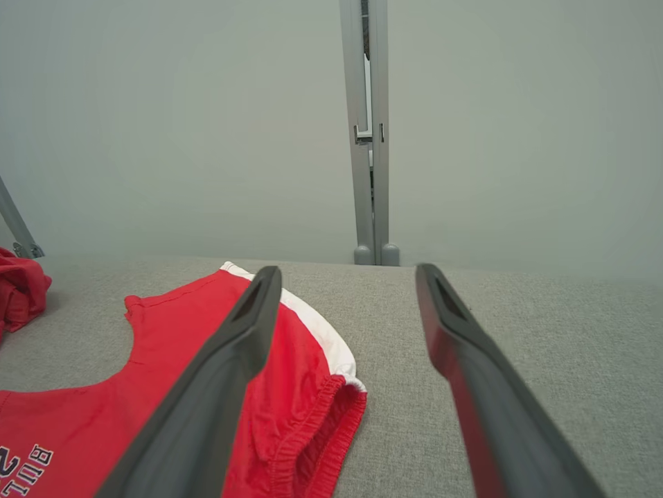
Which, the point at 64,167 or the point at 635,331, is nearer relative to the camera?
the point at 635,331

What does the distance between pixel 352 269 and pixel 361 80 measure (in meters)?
0.341

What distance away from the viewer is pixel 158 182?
2.390ft

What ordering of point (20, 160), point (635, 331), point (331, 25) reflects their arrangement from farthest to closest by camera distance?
point (20, 160) → point (331, 25) → point (635, 331)

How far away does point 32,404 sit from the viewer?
262mm

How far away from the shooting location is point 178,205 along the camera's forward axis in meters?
0.747

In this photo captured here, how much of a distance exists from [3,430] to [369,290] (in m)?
0.331

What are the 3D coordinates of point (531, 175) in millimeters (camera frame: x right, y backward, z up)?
(340, -569, 124)

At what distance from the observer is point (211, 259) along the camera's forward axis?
0.480 metres

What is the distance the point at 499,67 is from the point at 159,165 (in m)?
0.651

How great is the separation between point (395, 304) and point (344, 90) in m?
0.404

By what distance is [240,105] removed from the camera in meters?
0.626

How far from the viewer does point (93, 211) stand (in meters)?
0.793

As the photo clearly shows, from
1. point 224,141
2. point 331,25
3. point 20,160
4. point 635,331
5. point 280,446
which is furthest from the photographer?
point 20,160

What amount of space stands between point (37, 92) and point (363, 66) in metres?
0.662

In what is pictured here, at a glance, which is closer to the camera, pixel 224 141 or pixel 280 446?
pixel 280 446

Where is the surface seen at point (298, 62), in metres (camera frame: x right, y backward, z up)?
(-0.056, -0.576, 0.317)

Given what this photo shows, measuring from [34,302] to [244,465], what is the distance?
1.113ft

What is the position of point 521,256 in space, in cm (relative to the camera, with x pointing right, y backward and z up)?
(36.9, -65.3, -1.4)

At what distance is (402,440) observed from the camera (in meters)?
0.228

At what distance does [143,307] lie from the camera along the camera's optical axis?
365 millimetres

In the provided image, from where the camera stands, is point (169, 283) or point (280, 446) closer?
point (280, 446)

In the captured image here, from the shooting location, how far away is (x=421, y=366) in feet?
0.921
